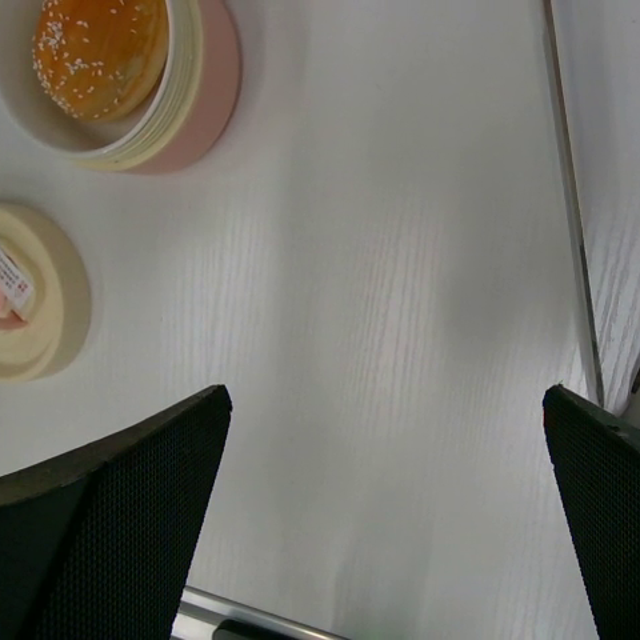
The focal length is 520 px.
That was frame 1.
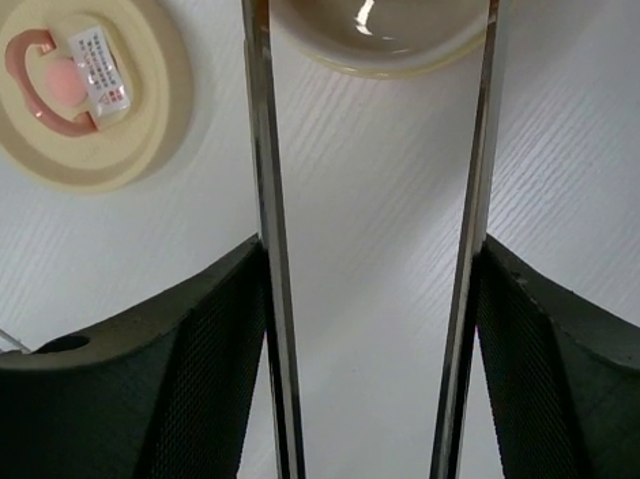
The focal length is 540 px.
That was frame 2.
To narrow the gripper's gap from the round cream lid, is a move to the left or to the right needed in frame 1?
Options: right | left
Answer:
left
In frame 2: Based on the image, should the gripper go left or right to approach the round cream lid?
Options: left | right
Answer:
left
